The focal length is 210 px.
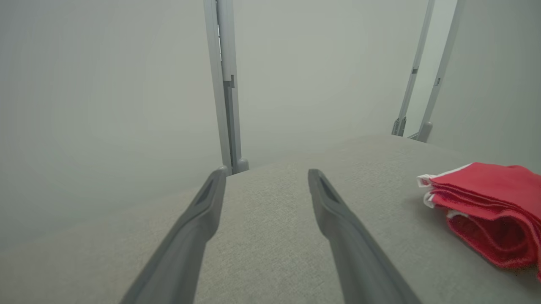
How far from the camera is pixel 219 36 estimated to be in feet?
1.682

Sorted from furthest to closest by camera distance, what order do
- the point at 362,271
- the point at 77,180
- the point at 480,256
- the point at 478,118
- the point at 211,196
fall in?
1. the point at 478,118
2. the point at 77,180
3. the point at 480,256
4. the point at 211,196
5. the point at 362,271

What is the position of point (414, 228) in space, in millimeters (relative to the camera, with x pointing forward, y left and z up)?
(236, -167, -77)

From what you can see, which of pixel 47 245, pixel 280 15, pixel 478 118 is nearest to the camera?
pixel 47 245

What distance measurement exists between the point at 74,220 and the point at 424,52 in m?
1.463

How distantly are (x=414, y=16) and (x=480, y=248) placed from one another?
3.475ft

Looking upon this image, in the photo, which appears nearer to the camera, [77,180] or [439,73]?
[77,180]

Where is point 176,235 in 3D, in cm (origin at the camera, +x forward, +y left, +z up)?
(6.5, 2.9, -2.3)

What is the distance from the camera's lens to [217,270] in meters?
0.193

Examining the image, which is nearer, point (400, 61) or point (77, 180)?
point (77, 180)

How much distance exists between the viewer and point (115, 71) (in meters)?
0.414

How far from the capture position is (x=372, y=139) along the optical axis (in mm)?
515

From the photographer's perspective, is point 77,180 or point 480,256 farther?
point 77,180

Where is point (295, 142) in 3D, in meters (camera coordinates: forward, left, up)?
(0.797, -0.096, 0.074)

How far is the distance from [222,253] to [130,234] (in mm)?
121

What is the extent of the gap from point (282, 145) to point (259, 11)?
0.417 m

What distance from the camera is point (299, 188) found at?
0.316m

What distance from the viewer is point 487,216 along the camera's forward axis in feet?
0.592

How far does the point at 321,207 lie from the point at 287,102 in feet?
2.144

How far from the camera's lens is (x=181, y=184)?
23.35 inches

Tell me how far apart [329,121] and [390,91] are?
40.9 centimetres

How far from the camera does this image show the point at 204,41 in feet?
1.604

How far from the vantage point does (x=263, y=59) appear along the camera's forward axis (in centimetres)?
59.3
